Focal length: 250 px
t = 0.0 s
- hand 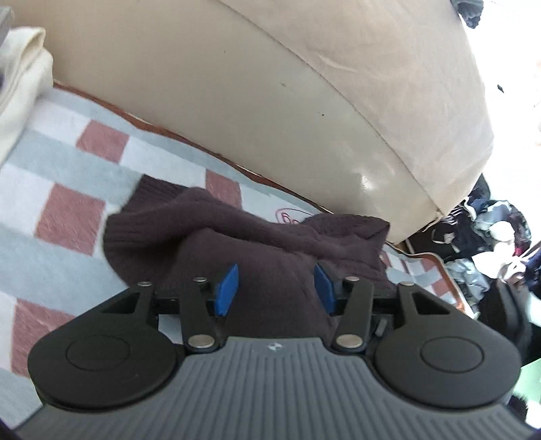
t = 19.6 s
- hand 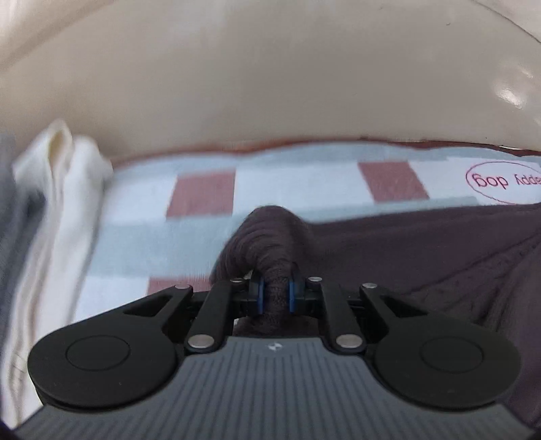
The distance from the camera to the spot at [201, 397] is 0.044 meters.
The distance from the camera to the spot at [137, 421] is 0.034 meters.
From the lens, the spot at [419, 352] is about 0.054 meters away.
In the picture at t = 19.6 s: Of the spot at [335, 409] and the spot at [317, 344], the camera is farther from the spot at [317, 344].
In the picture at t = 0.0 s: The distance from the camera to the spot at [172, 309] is 0.092 meters.
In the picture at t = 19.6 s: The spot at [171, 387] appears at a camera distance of 0.046 meters.
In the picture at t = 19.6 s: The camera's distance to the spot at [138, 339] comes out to 0.059 meters.
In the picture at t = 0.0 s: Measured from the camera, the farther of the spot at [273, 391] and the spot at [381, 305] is the spot at [381, 305].
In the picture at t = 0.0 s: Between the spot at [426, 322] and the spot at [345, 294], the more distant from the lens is the spot at [345, 294].
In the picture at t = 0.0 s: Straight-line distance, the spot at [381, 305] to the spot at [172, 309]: 0.084 meters.
